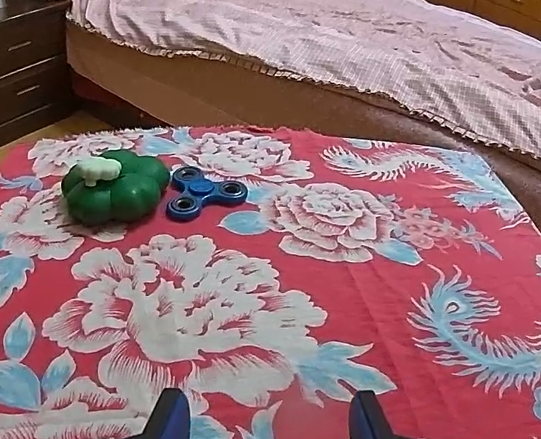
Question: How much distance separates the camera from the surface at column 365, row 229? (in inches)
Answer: 14.5 inches.

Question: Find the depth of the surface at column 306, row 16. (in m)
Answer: 1.376 metres.

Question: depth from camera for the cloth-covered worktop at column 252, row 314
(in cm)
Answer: 28.5 centimetres.

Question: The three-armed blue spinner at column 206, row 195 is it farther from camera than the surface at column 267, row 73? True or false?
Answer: False.

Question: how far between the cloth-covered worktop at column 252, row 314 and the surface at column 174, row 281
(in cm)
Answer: 6.1 centimetres.

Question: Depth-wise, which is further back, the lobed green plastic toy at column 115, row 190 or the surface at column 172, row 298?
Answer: The lobed green plastic toy at column 115, row 190.

